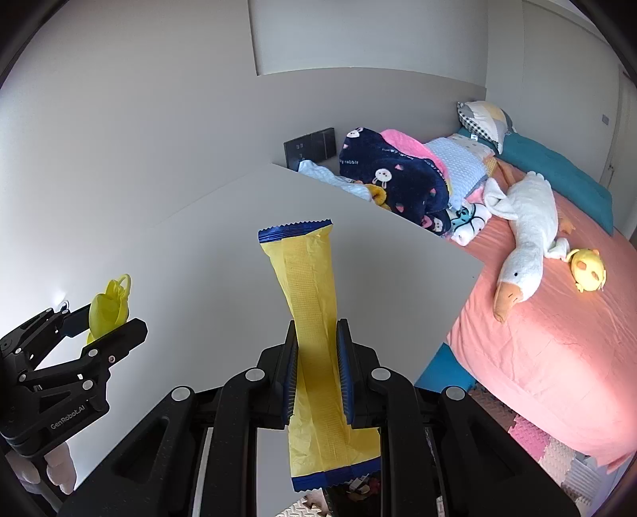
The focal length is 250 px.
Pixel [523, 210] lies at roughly 0.655 m from the camera.
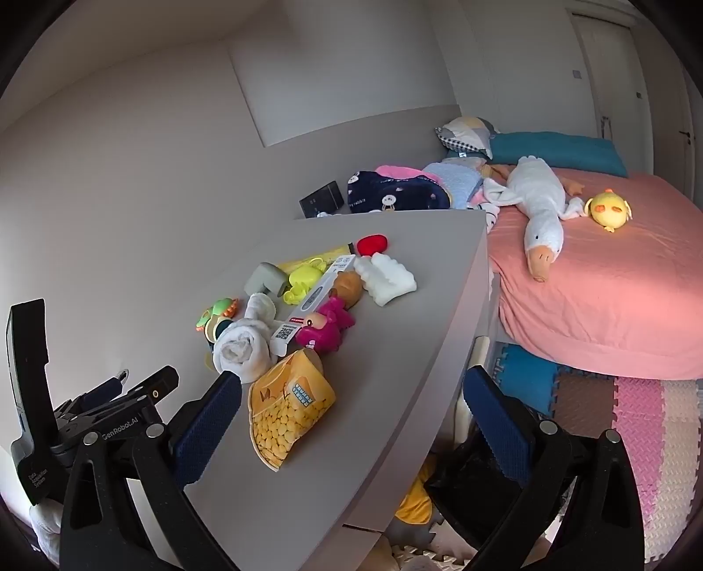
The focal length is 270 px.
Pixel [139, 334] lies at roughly 0.411 m from the camera.
